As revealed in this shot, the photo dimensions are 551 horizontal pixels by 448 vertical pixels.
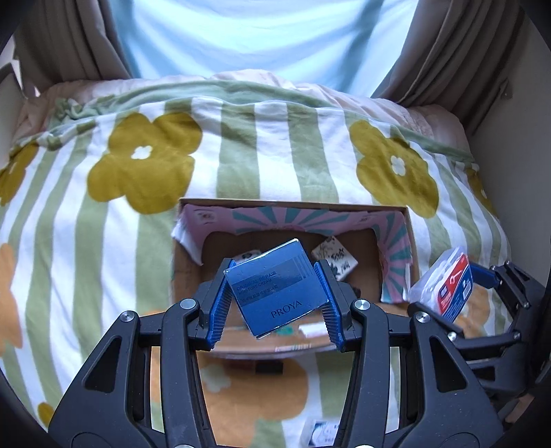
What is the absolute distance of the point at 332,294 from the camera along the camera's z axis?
0.086m

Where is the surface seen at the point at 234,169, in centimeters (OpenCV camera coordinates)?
(-7.4, -8.1, 37.6)

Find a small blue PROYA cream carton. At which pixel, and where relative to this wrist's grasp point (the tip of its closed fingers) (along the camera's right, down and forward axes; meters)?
(277, 288), offset (0.001, -0.002, -0.041)

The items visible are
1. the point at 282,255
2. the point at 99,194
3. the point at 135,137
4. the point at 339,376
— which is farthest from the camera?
the point at 135,137

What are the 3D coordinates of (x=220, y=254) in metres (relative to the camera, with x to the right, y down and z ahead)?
(-0.086, 0.064, 0.328)

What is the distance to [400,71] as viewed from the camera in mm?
533

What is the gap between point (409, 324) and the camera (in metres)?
0.064

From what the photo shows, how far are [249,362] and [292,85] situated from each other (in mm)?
605

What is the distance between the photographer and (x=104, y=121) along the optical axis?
0.394 metres

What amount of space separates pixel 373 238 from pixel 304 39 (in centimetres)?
73.2

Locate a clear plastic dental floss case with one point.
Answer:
(448, 283)

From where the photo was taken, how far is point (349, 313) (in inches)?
2.84

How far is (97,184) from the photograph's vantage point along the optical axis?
32.0 cm

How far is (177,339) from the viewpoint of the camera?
55 mm

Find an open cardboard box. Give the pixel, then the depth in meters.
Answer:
(412,238), 0.282 meters

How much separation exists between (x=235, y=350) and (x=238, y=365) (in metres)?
0.106

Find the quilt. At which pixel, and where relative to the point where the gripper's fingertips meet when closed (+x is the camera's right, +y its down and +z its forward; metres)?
(145, 162), offset (-0.258, -0.137, 0.229)

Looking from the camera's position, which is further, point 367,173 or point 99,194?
point 367,173

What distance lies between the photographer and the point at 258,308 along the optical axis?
87mm

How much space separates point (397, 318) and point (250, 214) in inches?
9.39
